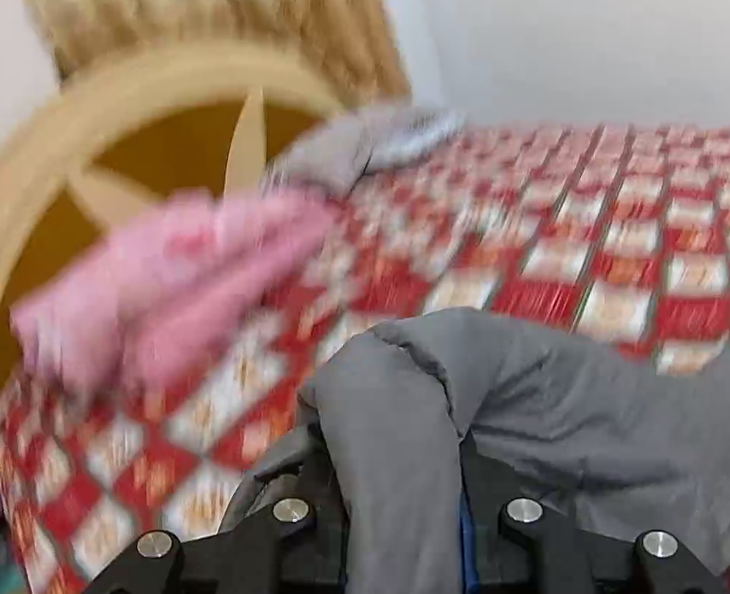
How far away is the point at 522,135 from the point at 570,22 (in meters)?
0.933

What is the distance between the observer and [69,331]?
1.642 ft

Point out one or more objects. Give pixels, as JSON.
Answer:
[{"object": "grey jacket", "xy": [617, 410]}]

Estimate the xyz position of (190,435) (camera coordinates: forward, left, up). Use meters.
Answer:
(0.462, 0.199, -0.154)

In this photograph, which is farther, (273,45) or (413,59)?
(413,59)

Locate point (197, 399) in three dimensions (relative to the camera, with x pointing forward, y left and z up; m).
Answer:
(0.519, 0.209, -0.125)

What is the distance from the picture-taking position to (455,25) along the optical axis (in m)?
1.922

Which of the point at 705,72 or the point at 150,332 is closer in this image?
the point at 150,332

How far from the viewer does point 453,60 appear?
2.031m

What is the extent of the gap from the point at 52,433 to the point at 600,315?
2.508 ft

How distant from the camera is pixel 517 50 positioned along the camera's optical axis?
1.824 meters

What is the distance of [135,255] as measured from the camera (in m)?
0.591

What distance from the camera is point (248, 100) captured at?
4.224 feet

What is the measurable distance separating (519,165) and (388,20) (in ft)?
3.644

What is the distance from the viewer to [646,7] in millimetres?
1368

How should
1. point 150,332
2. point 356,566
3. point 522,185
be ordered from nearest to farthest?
1. point 356,566
2. point 150,332
3. point 522,185

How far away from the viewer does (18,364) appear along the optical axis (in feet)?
2.606

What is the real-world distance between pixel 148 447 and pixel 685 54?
7.380ft
